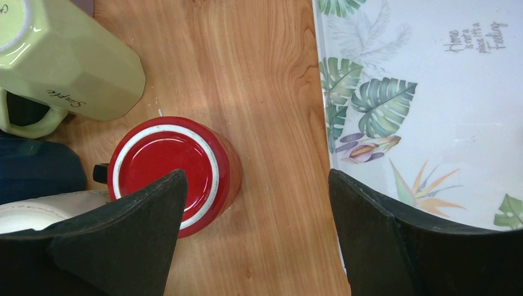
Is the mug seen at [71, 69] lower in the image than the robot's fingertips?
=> No
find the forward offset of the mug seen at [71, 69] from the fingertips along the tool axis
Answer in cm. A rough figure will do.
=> 7 cm
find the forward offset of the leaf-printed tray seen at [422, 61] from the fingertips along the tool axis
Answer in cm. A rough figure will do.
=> 15 cm
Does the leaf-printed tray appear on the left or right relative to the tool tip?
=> Right
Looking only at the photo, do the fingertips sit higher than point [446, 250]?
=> Yes
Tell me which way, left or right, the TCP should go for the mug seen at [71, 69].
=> Left
